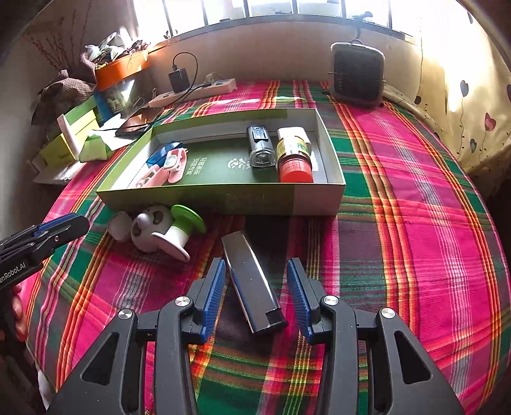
* **the red-capped bottle distance from viewpoint:** 16 centimeters
* **which nearer the dark flat silver-edged bar vs the black flashlight:** the dark flat silver-edged bar
* **the shallow green box camera depth:** 15 centimeters
* **closer: the small heater or the green-and-white spool:** the green-and-white spool
